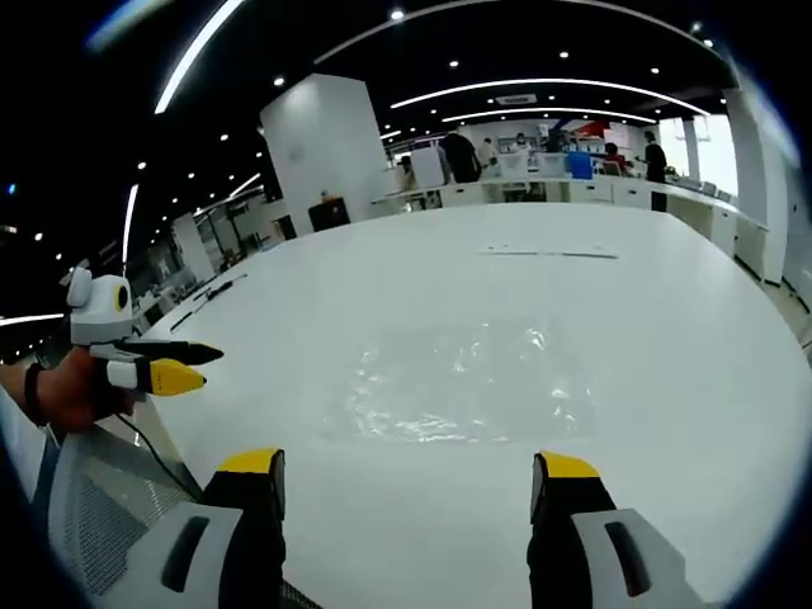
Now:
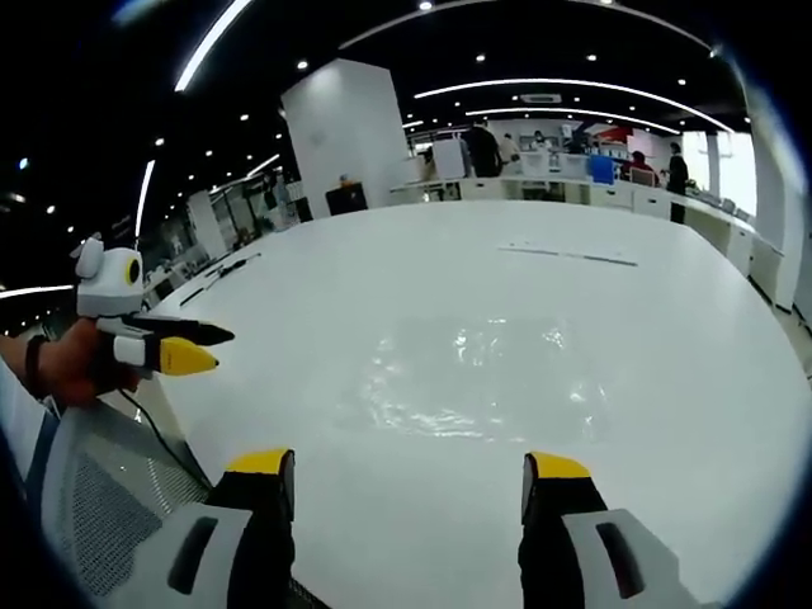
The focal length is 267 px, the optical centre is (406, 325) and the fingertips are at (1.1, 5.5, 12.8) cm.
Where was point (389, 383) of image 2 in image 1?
[374, 393]
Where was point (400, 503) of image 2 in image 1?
[388, 508]
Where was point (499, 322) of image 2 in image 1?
[481, 326]
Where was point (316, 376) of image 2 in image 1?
[303, 390]
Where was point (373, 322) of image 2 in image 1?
[357, 335]
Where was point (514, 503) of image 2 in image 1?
[518, 504]
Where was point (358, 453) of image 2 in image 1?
[345, 462]
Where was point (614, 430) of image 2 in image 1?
[601, 425]
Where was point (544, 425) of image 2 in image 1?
[528, 424]
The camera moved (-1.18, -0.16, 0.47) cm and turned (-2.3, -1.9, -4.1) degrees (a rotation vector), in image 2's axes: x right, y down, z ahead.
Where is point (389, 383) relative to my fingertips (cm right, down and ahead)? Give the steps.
In image 1: (374, 393)
Lens distortion: too large to triangulate
Depth by eye ≈ 25.7 cm
Right of the camera = (x - centre x) · depth / focal length = (389 - 406) · 25.7 / 267 = -1.6 cm
Down from the camera = (y - centre y) · depth / focal length = (383 - 325) · 25.7 / 267 = 5.6 cm
From the fingertips = (right, down, depth) - fingertips = (-1.6, 5.6, 25.7) - (1.1, 5.5, 12.8) = (-2.7, 0.1, 12.9) cm
Between the fingers? no
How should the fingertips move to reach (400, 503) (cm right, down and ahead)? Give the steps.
In image 1: (388, 508)
Lens distortion: too large to triangulate
Depth by eye ≈ 15.5 cm
Right of the camera ≈ -0.4 cm
Down from the camera ≈ 12.3 cm
From the fingertips = (right, down, depth) - fingertips = (-0.4, 12.3, 15.5) - (1.1, 5.5, 12.8) = (-1.5, 6.8, 2.7) cm
Between the fingers? no
